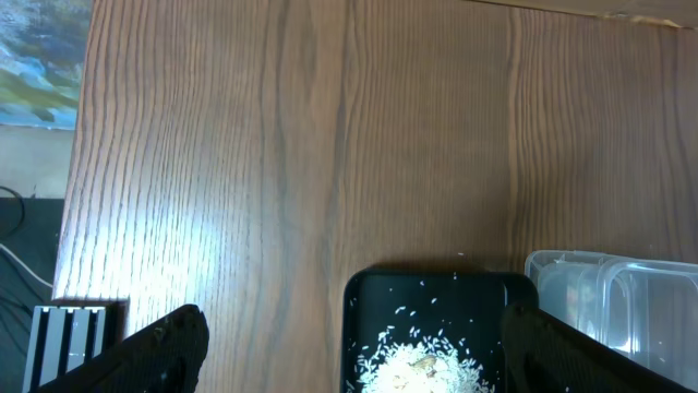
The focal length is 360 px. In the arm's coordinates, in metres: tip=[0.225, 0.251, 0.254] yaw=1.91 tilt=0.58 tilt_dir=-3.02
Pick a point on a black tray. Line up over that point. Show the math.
Black tray: pixel (471, 295)
Where the gripper would land: (313, 259)
Gap right in the image ≈ 0.165 m
Gap up in the image ≈ -0.037 m
Image right, in the arm's axes = (cos(yaw), sin(yaw)) = (cos(1.91), sin(1.91)) = (-0.333, 0.943)
Image up, in the arm's axes = (-sin(yaw), cos(yaw)) = (-0.943, -0.333)
Move = gap right × image right + gap up × image up = 0.165 × (-0.333, 0.943) + (-0.037) × (-0.943, -0.333) = (-0.020, 0.168) m
Target = tip + move = (0.225, 0.251) + (-0.020, 0.168) = (0.205, 0.419) m
Distance to move = √((-0.020)² + 0.168²) = 0.169 m
Lined up to begin with (within 0.02 m)? 0.169 ≥ 0.02, so no
